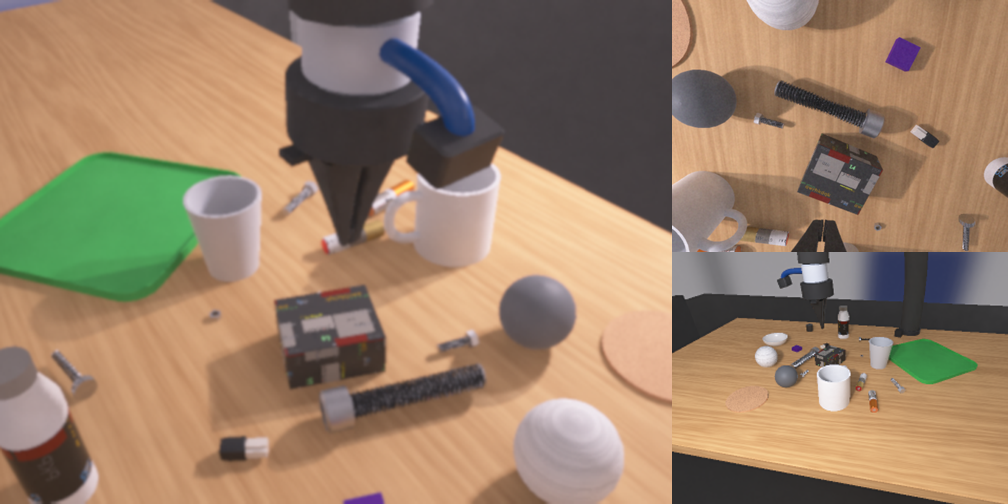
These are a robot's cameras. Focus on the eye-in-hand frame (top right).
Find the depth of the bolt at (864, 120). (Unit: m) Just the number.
0.209
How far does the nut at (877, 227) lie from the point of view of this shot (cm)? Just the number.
27.4
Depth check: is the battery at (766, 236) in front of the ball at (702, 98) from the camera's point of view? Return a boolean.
False
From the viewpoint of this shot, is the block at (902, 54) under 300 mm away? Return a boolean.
True
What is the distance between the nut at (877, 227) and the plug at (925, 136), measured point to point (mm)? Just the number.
153
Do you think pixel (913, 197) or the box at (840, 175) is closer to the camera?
box at (840, 175)
